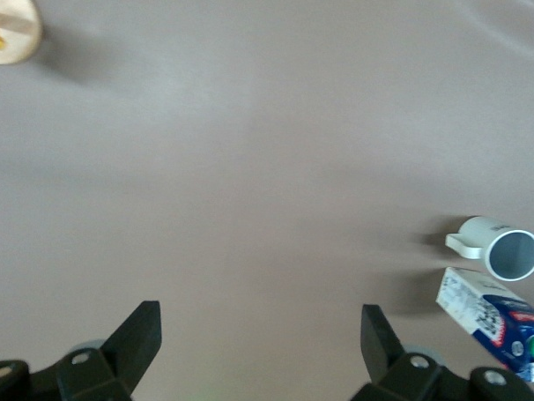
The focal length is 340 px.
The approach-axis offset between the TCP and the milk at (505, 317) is 281mm.
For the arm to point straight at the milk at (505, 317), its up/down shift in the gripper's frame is 129mm down.
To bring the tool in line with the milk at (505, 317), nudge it right.
